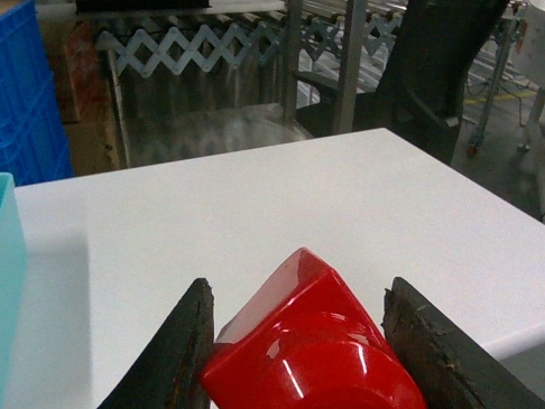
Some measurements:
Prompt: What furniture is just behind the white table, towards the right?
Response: Chair

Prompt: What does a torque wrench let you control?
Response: How tightly a bolt is turned

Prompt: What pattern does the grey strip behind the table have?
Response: It has a criss-cross lattice of diamond shapes.

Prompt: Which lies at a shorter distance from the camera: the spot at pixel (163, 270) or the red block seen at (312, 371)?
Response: red block seen at (312, 371)

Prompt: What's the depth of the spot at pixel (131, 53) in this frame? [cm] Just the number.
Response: 155

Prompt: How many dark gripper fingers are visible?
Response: Two

